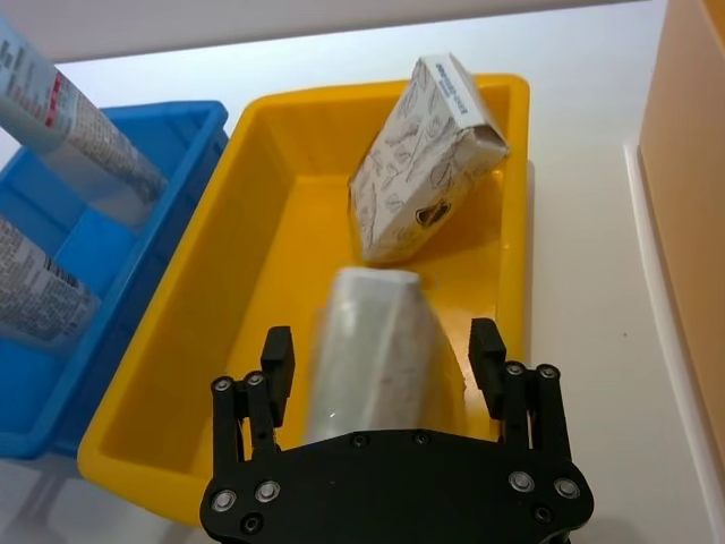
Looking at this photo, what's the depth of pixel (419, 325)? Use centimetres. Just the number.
15.8
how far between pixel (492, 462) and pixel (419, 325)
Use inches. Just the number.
2.2
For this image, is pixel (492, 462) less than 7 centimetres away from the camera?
Nope
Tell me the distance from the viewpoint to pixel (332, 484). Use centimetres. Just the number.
10.9
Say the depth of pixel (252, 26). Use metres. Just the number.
0.463
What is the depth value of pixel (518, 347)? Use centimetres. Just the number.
16.6
